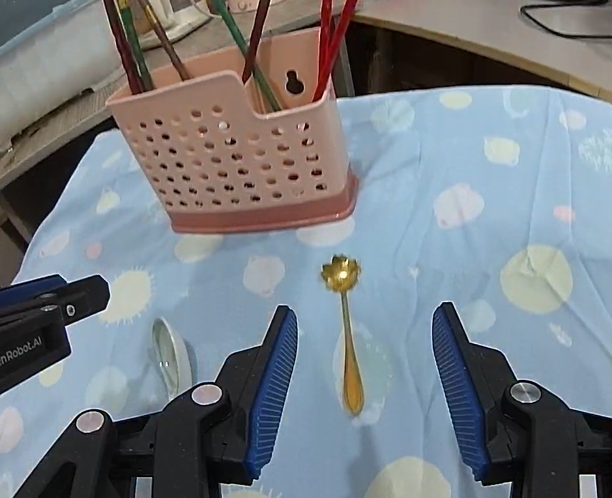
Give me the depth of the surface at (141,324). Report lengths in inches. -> 12.6
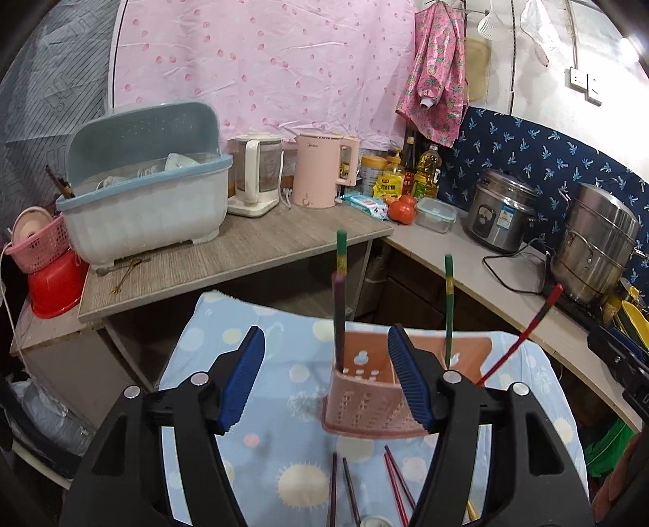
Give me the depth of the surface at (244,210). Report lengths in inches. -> 25.7
